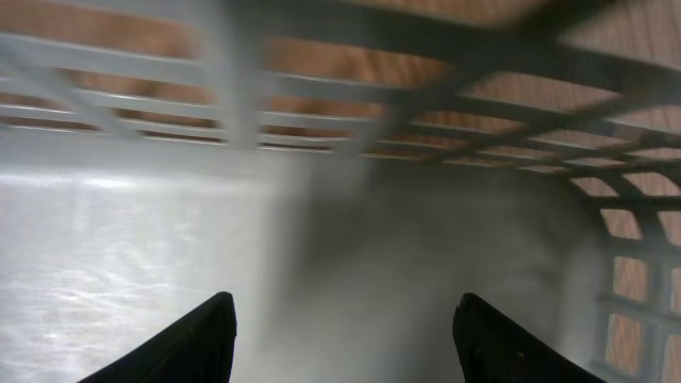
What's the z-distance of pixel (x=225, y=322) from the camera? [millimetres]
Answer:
95 mm
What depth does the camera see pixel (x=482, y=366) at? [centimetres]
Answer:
7.9 cm
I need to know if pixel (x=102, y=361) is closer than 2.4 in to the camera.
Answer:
no
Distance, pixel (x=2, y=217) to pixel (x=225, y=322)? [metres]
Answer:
0.115 m
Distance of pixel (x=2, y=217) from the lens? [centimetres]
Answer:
13.7 cm
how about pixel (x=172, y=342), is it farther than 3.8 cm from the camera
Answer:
yes
